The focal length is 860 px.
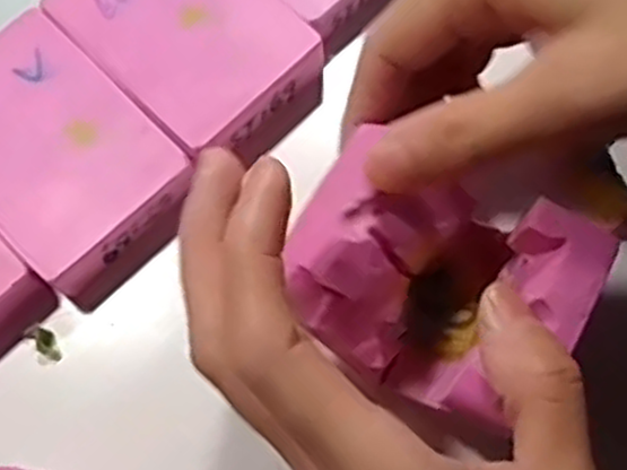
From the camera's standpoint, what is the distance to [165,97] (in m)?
0.281

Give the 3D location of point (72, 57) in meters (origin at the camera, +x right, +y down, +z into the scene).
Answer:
(-0.077, -0.056, 0.286)

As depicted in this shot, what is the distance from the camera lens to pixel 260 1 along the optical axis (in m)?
0.292

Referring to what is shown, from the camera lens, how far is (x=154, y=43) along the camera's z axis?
28.7 cm

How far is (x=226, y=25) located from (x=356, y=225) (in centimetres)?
10.5

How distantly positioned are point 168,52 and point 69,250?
7.2 centimetres

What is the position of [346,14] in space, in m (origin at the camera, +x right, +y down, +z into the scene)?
(0.012, -0.076, 0.302)

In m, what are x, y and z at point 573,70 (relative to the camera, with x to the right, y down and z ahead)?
(0.057, -0.035, 0.185)

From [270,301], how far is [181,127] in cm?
11.4

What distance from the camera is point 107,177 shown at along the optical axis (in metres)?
0.275

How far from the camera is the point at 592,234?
20.7cm

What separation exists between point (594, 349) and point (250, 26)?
15.5 centimetres

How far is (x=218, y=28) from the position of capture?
289mm

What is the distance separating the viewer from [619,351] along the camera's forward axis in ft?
0.881

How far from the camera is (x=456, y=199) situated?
0.238 meters

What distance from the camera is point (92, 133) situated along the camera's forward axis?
278 millimetres
